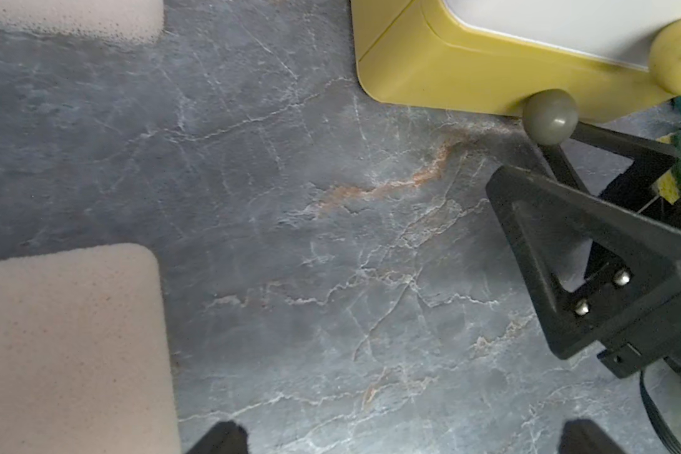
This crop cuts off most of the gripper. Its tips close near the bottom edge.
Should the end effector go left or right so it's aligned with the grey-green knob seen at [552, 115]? right
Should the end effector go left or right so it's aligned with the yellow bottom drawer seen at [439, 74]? right
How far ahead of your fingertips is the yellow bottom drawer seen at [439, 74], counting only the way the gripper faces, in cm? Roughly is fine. 13cm
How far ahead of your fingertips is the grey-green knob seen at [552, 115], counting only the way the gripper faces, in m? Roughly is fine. 0.14m
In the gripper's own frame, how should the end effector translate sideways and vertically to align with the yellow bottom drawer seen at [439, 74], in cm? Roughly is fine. 2cm right; 5cm up
